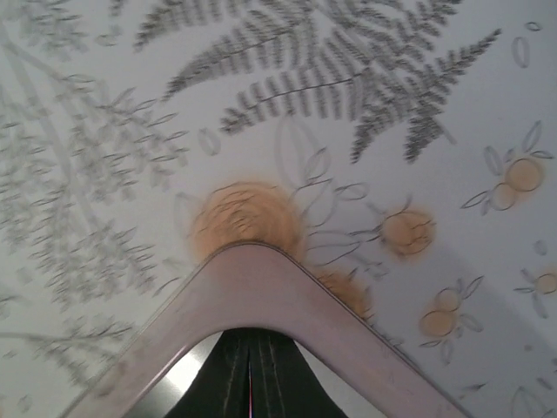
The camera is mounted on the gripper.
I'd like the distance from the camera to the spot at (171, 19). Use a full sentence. The camera sees the spot at (171, 19) at a depth of 0.117 m.
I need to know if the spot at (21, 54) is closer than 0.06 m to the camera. nope
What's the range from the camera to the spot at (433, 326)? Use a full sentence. Relative to the camera, the spot at (433, 326) sits at a depth of 0.146 m.
